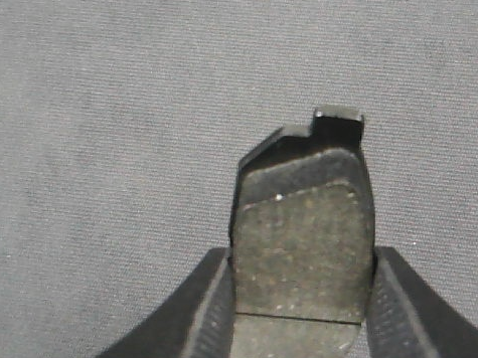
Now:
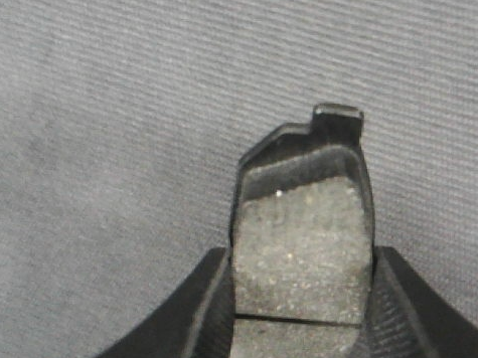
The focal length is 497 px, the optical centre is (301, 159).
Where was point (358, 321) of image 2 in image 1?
moved
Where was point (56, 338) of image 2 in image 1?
[86, 274]
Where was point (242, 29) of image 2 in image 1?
[179, 81]
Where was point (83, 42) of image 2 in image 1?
[94, 102]
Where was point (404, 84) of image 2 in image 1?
[262, 92]
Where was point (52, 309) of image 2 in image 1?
[82, 256]
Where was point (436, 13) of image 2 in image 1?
[270, 59]
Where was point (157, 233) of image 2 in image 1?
[144, 194]
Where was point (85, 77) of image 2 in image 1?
[96, 120]
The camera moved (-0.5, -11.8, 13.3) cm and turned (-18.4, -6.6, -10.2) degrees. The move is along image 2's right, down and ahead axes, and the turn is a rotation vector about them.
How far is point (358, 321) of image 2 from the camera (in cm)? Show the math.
Match in image 1: it moved, so can't triangulate
Estimated depth: about 12.3 cm
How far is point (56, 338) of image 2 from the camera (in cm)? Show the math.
Match in image 1: (86, 274)
Lens distortion: small
Corrected for the turn = (86, 274) rotated by (18.4, 6.6, 10.2) degrees = (151, 79)
Parallax in y = 79 - 338 = -259 px
Pixels from centre = 79 - 159 = -80 px
Depth = (focal length * move down - pixels from centre * move ahead) / parallax = (497 * (-11.8) - (-80) * 13.3) / (-259) = (-5864.6 - (-1064)) / (-259) = -4800.6 / (-259) = 18.5 cm
